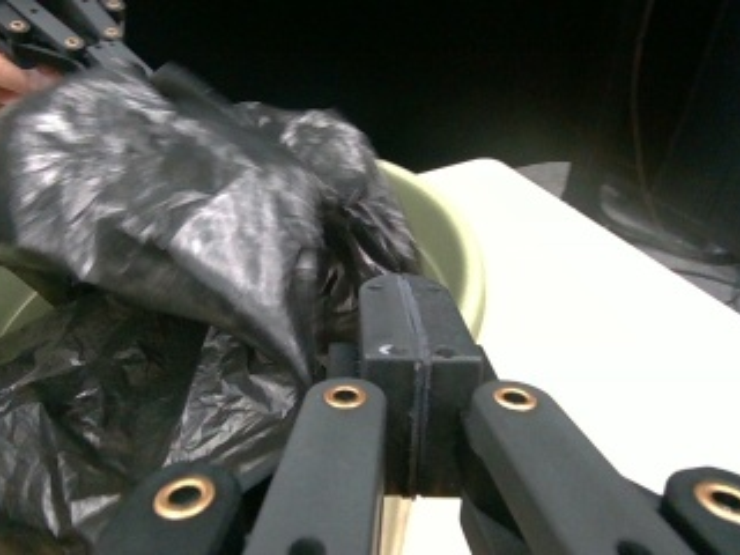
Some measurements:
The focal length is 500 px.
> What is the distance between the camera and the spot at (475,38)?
51.7 in
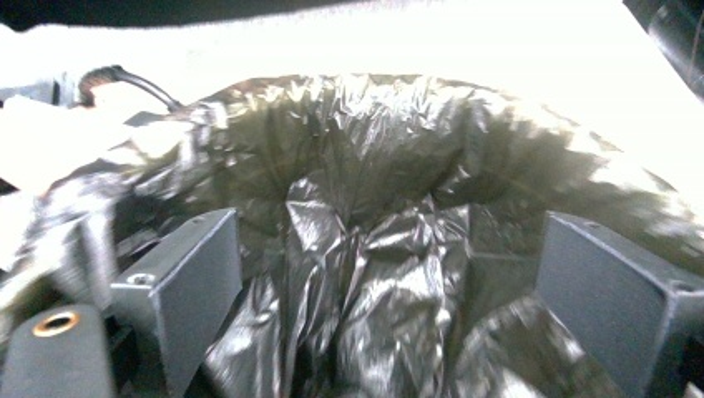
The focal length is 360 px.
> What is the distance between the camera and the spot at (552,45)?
15.9 in
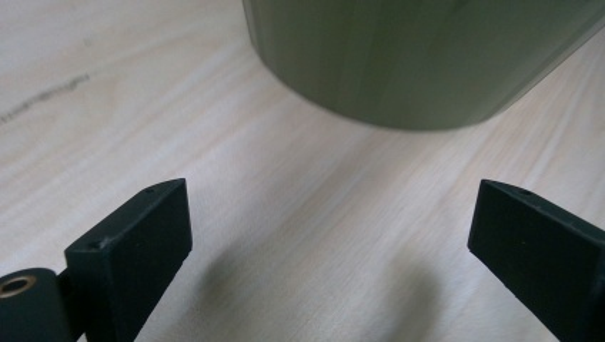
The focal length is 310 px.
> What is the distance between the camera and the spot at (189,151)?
5.1 in
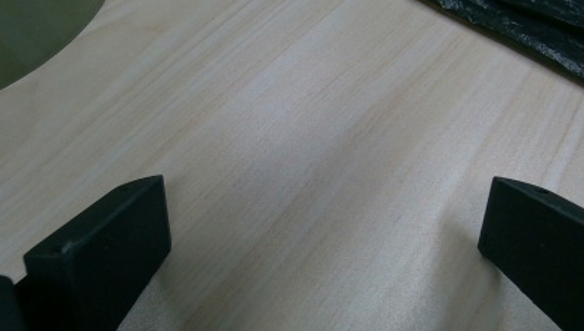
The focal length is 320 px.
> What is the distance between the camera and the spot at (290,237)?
3.9 in
